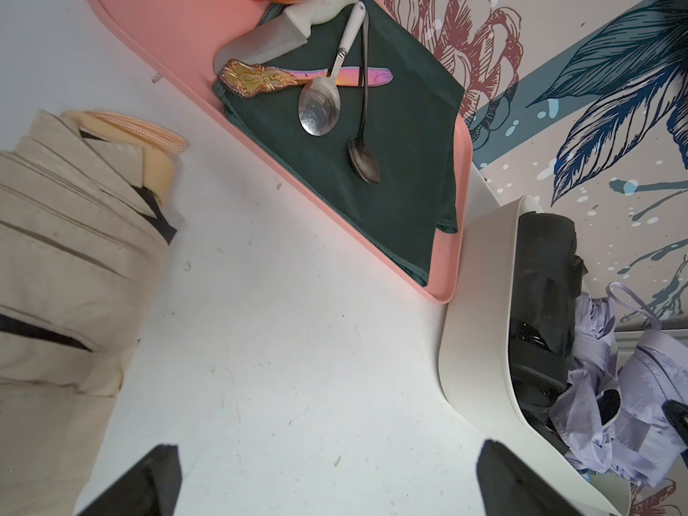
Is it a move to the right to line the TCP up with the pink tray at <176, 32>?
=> No.
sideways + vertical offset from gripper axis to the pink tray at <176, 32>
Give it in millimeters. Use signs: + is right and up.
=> (-102, 129)
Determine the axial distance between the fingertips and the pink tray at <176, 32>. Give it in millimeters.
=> 195
